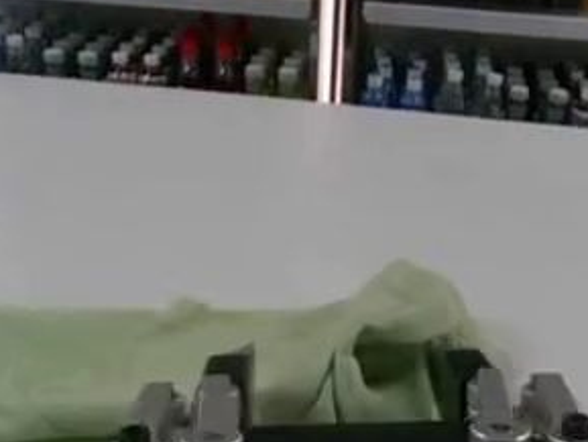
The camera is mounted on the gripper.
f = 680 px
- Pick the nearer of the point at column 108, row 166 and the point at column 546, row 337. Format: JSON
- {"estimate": "point at column 546, row 337"}
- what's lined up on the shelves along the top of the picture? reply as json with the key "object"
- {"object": "bottles"}
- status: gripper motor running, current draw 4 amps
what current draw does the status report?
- the reported current draw is 4 amps.
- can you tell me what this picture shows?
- a crumpled light green cloth lies on a white surface by a gripper's black and grey parts, with shelves of bottles in the background.
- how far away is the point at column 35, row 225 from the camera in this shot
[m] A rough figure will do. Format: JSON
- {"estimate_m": 0.42}
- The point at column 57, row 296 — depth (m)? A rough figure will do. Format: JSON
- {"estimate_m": 0.36}
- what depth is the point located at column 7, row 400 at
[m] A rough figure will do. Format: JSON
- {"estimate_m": 0.28}
